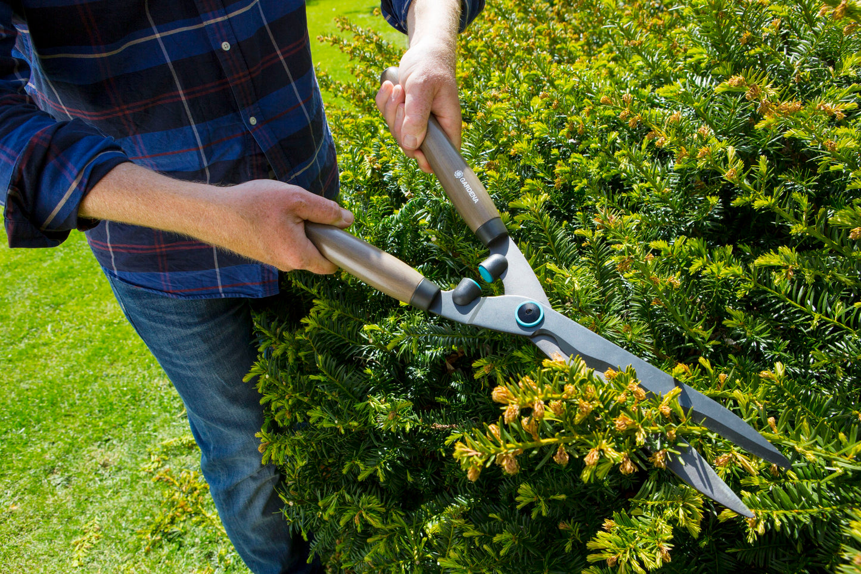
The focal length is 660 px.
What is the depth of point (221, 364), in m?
0.820
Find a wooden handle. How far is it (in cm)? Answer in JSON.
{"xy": [457, 179], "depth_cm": 67.7}
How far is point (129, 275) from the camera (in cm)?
79.7
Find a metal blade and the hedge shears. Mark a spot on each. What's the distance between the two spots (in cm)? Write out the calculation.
Metal blade: pixel (607, 359), depth ≈ 55.7 cm
Hedge shears: pixel (528, 312), depth ≈ 59.1 cm
Gap across the image ≈ 7.2 cm
Depth gap = 59.1 - 55.7 = 3.4 cm
Straight-line distance = √(gap across the image² + depth gap²) = √(7.2² + 3.4²) = 8.0 cm
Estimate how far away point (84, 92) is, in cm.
69.6
